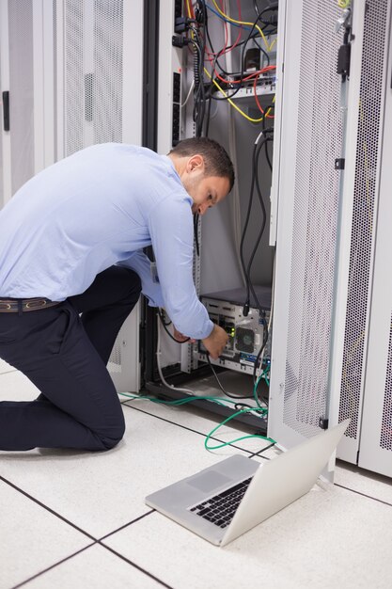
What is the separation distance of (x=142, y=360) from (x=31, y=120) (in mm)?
1388

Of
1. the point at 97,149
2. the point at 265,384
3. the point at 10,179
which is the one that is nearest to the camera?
the point at 97,149

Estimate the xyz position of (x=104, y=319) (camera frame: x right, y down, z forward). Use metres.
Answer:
(-0.36, 0.10, 2.16)

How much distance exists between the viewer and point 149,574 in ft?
4.17

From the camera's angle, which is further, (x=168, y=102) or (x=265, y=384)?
(x=265, y=384)

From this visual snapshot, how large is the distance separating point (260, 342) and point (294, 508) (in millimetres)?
793

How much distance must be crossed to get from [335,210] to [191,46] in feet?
3.33

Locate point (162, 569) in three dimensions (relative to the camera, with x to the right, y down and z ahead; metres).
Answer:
(-0.08, 0.65, 1.29)

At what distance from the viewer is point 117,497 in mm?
1604

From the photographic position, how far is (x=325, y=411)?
1.69 meters

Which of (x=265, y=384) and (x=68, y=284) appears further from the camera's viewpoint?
(x=265, y=384)

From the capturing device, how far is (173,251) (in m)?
1.76

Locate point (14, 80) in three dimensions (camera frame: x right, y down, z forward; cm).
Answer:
(-96, -113, 291)

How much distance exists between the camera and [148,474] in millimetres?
1742

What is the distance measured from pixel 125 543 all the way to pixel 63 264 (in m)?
0.84

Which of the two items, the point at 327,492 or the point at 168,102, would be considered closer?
the point at 327,492

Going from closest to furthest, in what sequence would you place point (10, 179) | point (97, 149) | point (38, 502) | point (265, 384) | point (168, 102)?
point (38, 502)
point (97, 149)
point (168, 102)
point (265, 384)
point (10, 179)

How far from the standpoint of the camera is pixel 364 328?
68.4 inches

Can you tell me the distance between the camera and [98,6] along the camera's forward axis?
7.41 feet

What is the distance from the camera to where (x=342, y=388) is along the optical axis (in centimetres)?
182

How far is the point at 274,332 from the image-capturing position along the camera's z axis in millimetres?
1916

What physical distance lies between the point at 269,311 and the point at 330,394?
613 mm

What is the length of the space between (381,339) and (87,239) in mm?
969
